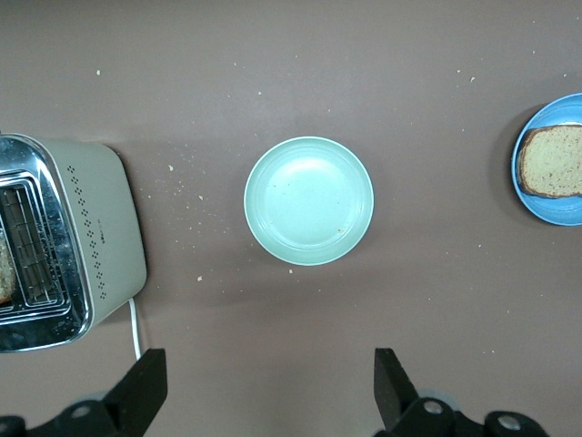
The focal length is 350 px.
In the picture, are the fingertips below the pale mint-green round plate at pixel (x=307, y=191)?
Yes.
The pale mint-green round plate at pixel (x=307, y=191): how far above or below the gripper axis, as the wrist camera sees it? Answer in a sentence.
The gripper's vertical error to the pale mint-green round plate at pixel (x=307, y=191), expressed in its own frame, is 7.6cm up.
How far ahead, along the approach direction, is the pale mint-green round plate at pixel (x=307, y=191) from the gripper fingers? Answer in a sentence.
The axial distance from the jaws to the pale mint-green round plate at pixel (x=307, y=191) is 40.0cm.
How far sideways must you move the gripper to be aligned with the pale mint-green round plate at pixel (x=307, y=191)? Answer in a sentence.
The lateral offset of the pale mint-green round plate at pixel (x=307, y=191) from the gripper fingertips is 3.1cm to the right.
